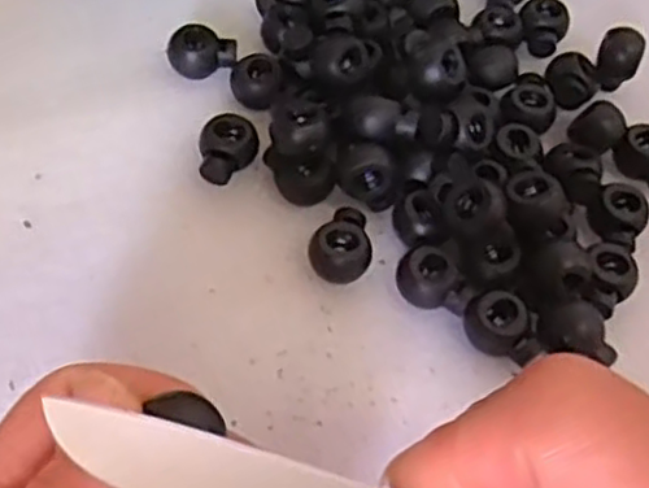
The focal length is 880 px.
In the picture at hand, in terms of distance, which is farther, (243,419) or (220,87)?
(220,87)

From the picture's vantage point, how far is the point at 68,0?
0.33 meters

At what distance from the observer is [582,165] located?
29.2 cm

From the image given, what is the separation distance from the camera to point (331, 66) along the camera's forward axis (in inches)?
11.45

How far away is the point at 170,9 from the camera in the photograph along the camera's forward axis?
0.33 meters

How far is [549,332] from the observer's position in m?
0.26

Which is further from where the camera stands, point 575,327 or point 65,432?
point 575,327

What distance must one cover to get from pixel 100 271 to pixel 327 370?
0.08 metres

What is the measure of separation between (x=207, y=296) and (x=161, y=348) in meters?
0.02

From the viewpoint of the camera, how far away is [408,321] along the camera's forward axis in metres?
0.27

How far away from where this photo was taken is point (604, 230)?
29.0cm

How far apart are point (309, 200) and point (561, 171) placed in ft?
0.28

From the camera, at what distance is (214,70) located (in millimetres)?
313

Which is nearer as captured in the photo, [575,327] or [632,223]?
[575,327]

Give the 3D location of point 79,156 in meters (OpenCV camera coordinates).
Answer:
(-0.082, -0.029, 0.292)

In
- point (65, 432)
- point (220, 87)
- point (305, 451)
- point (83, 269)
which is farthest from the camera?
point (220, 87)

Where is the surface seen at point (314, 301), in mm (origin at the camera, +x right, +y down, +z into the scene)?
(-3, 18, 269)

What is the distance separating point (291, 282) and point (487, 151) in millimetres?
81

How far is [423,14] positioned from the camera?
0.33 m

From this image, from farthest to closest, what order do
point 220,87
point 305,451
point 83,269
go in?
point 220,87 > point 83,269 > point 305,451

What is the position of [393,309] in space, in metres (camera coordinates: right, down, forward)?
(0.021, 0.020, 0.270)

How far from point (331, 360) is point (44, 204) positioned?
0.10 m

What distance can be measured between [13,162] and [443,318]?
0.15 m
